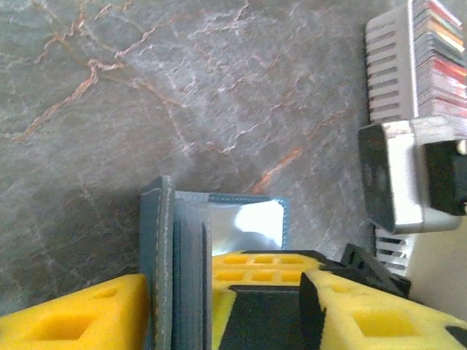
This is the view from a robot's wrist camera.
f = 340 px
Q: If the long white slotted tray at (x=387, y=67) were pushed a little toward the left edge of the frame, would it get farther from the centre?
A. yes
B. no
A: B.
Q: Would someone who claims the stacked plastic credit cards at (x=438, y=49) lies left of the image centre be mistaken?
A. no
B. yes
A: B.
Q: Compared with panning left, does panning the camera right carry more or less chance of the stacked plastic credit cards at (x=438, y=49) blocking the middle of the view?
A. more
B. less
A: A.
Q: If a marble started at the long white slotted tray at (x=387, y=67) and rolled straight toward the right edge of the photo, would it cross the photo's centre line?
A. yes
B. no
A: B.
